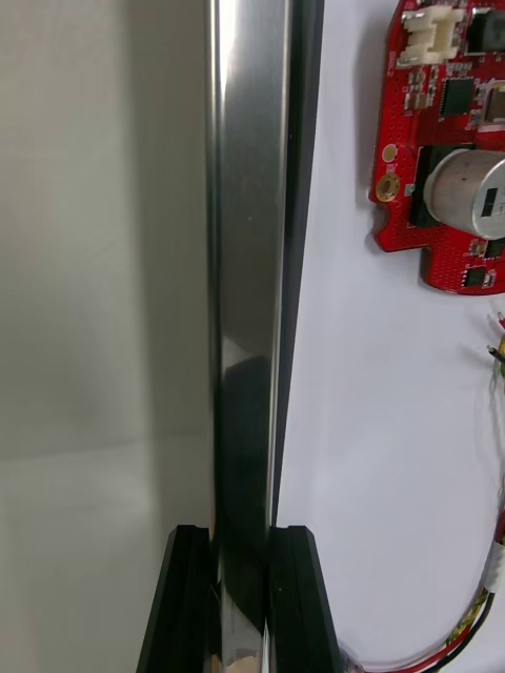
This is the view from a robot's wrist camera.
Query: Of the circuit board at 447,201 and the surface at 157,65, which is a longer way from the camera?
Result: The circuit board at 447,201
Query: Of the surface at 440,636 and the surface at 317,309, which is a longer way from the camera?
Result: The surface at 440,636
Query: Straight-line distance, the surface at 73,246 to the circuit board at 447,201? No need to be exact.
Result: 11 cm
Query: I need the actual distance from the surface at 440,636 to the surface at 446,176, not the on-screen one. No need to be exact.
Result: 25 cm
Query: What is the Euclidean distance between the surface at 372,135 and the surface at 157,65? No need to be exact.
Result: 7 cm
